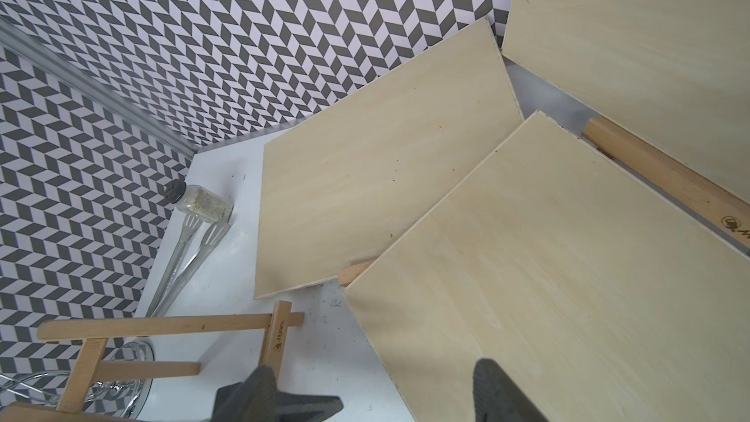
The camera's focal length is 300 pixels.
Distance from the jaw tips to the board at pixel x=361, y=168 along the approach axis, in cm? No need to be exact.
Roughly 34 centimetres
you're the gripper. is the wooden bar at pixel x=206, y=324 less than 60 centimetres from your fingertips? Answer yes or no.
Yes
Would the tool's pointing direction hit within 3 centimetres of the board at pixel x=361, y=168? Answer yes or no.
No
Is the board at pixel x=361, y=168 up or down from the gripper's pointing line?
Down
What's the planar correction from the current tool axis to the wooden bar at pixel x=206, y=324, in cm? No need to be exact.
Left: 15 centimetres, then down: 17 centimetres
